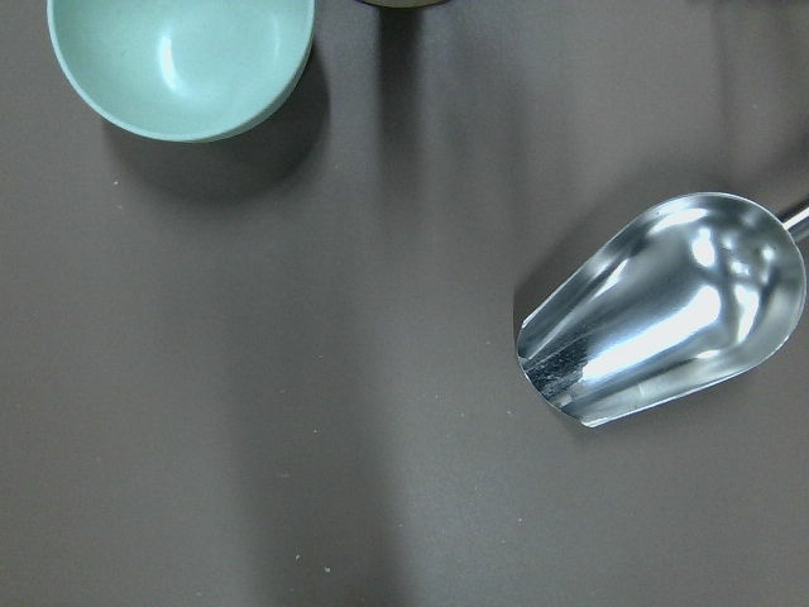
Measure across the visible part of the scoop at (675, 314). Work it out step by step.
Physical span ≈ 9.8 cm
Edges: (638, 217), (703, 387)
Span in pixels = √((703 − 638)² + (387 − 217)²) = 182 px
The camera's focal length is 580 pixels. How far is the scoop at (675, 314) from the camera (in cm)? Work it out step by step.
Depth = focal length × physical span / span in pixels = 580 × 9.8 / 182 = 31.2 cm
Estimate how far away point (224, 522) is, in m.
0.35
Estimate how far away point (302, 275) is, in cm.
34.2
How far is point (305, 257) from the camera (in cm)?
34.2
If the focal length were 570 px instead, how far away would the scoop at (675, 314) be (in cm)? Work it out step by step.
Depth = focal length × physical span / span in pixels = 570 × 9.8 / 182 = 30.7 cm
